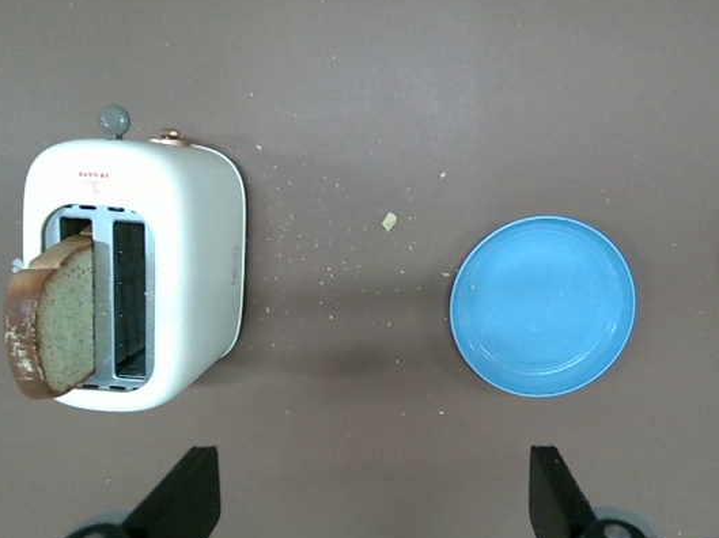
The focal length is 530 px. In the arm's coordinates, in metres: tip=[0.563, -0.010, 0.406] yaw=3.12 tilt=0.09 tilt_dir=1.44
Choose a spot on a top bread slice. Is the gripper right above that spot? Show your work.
Top bread slice: at (49, 296)
Where the gripper would land: (404, 247)
Gap right in the picture ≈ -0.240 m
Gap up in the picture ≈ 0.004 m
Picture right, in the arm's axes = (cos(yaw), sin(yaw)) = (cos(3.12), sin(3.12)) = (-1.000, 0.022)
Picture up, in the arm's axes = (-sin(yaw), cos(yaw)) = (-0.022, -1.000)
Move = gap right × picture right + gap up × picture up = -0.240 × (-1.000, 0.022) + 0.004 × (-0.022, -1.000) = (0.240, -0.009) m
Target = tip + move = (0.563, -0.010) + (0.240, -0.009) = (0.803, -0.019) m
Distance to move = √(0.240² + (-0.009)²) = 0.240 m
Lined up (within 0.02 m)? 0.240 ≥ 0.02, so no
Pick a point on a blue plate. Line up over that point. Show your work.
Blue plate: at (542, 299)
Where the gripper would land: (404, 247)
Gap right in the picture ≈ 0.150 m
Gap up in the picture ≈ -0.060 m
Picture right, in the arm's axes = (cos(yaw), sin(yaw)) = (cos(3.12), sin(3.12)) = (-1.000, 0.022)
Picture up, in the arm's axes = (-sin(yaw), cos(yaw)) = (-0.022, -1.000)
Move = gap right × picture right + gap up × picture up = 0.150 × (-1.000, 0.022) + (-0.060) × (-0.022, -1.000) = (-0.149, 0.063) m
Target = tip + move = (0.563, -0.010) + (-0.149, 0.063) = (0.414, 0.053) m
Distance to move = √((-0.149)² + 0.063²) = 0.162 m
Lined up before moving (within 0.02 m)? 0.162 ≥ 0.02, so no
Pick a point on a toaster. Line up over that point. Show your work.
Toaster: at (158, 201)
Where the gripper would land: (404, 247)
Gap right in the picture ≈ -0.184 m
Gap up in the picture ≈ 0.064 m
Picture right, in the arm's axes = (cos(yaw), sin(yaw)) = (cos(3.12), sin(3.12)) = (-1.000, 0.022)
Picture up, in the arm's axes = (-sin(yaw), cos(yaw)) = (-0.022, -1.000)
Move = gap right × picture right + gap up × picture up = -0.184 × (-1.000, 0.022) + 0.064 × (-0.022, -1.000) = (0.183, -0.068) m
Target = tip + move = (0.563, -0.010) + (0.183, -0.068) = (0.746, -0.078) m
Distance to move = √(0.183² + (-0.068)²) = 0.195 m
Lined up before moving (within 0.02 m)? 0.195 ≥ 0.02, so no
